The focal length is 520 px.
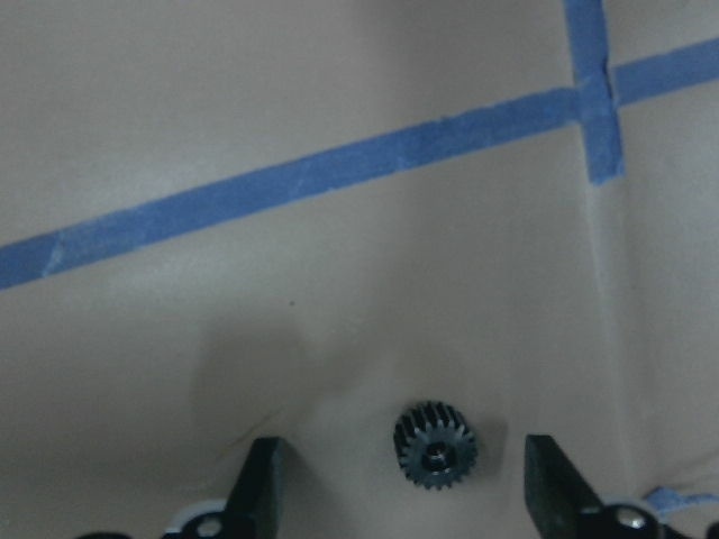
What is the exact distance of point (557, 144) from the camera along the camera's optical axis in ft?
0.440

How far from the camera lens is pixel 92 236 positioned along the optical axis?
12.7 centimetres

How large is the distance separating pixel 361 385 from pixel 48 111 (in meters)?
0.103

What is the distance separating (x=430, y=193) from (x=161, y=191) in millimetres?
67

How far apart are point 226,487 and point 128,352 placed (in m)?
0.048

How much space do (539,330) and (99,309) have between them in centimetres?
11.8

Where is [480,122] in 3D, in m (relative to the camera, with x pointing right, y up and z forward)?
(0.030, 0.037, 0.131)

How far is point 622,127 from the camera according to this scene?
0.442 feet

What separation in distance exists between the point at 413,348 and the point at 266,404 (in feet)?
0.142

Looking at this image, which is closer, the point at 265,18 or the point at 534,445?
the point at 265,18

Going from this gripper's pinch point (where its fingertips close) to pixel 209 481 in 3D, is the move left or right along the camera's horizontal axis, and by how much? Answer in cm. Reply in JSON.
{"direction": "left", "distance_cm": 5.6}

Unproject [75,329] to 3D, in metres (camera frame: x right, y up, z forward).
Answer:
(-0.073, -0.015, 0.133)

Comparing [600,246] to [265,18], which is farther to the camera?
[600,246]

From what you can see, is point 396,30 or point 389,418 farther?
point 389,418

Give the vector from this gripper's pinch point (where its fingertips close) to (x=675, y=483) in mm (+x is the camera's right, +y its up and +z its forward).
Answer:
(87, -10, 5)

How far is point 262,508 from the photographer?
0.389 ft

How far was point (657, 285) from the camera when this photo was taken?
0.147 meters

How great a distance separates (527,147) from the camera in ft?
0.438

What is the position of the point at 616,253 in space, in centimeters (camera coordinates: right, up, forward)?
(7.0, 0.5, 14.3)

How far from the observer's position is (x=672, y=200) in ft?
0.463

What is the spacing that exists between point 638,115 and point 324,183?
0.083 m

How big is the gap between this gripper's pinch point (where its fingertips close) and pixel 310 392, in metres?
0.039

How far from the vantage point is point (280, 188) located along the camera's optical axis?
129 mm

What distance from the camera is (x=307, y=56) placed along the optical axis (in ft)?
0.402
